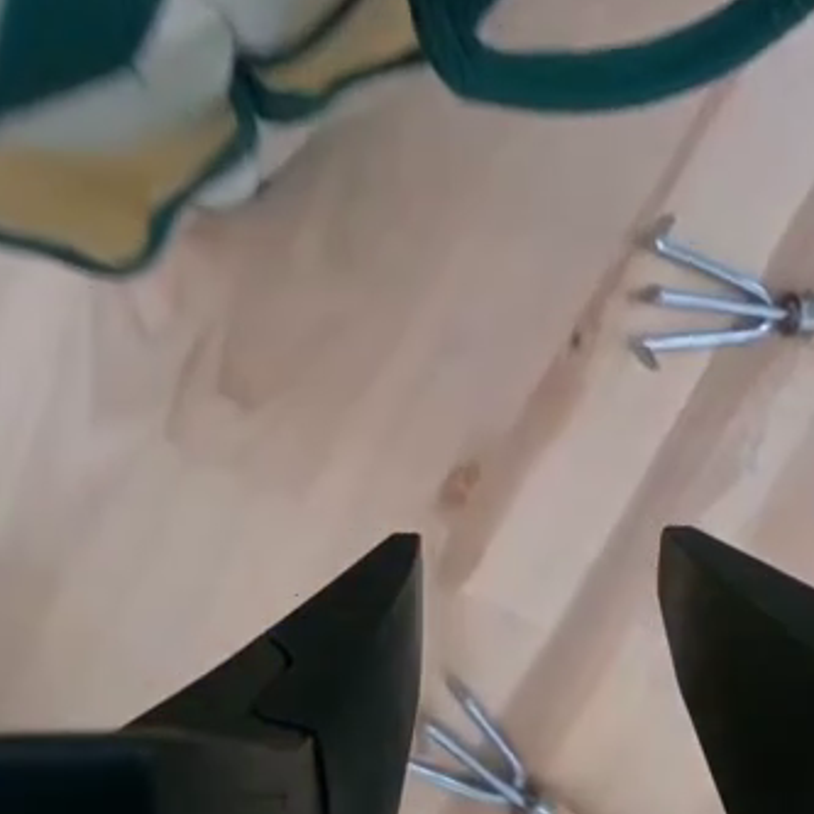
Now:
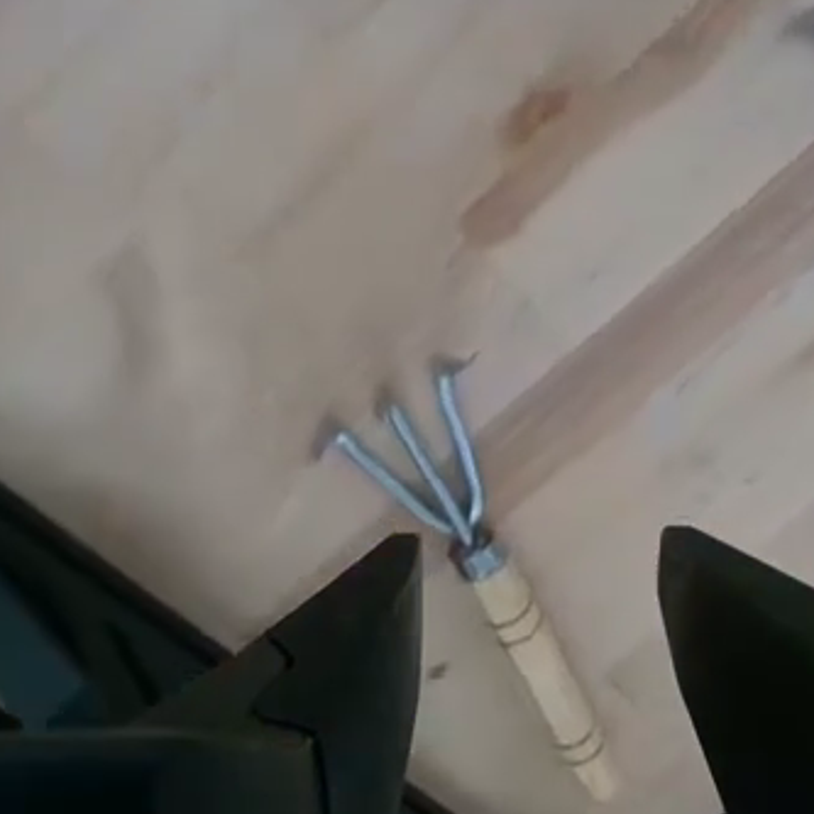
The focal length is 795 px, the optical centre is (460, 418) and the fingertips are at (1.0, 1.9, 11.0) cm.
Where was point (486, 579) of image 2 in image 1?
out of view
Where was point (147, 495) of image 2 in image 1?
out of view
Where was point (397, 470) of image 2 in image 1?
[447, 768]
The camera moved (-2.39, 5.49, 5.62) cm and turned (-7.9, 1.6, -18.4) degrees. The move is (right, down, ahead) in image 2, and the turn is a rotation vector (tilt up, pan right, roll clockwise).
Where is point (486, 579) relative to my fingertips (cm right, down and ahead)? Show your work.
In image 1: out of view, so can't triangulate
Estimated depth ≈ 21.7 cm
Right of the camera = (x - centre x) × depth / focal length = (486 - 460) × 21.7 / 795 = 0.7 cm
Down from the camera = (y - centre y) × depth / focal length = (579 - 418) × 21.7 / 795 = 4.4 cm
Offset = (right, down, depth) - fingertips = (0.7, 4.4, 21.7) - (1.0, 1.9, 11.0) = (-0.3, 2.5, 10.7) cm
Between the fingers? no
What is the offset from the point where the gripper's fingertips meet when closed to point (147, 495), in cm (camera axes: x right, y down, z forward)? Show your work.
In image 1: out of view, so can't triangulate
Estimated depth ≈ 19.3 cm
Right of the camera = (x - centre x) × depth / focal length = (147 - 460) × 19.3 / 795 = -7.6 cm
Down from the camera = (y - centre y) × depth / focal length = (495 - 418) × 19.3 / 795 = 1.9 cm
Offset = (right, down, depth) - fingertips = (-7.6, 1.9, 19.3) - (1.0, 1.9, 11.0) = (-8.6, 0.0, 8.3) cm
Between the fingers? no
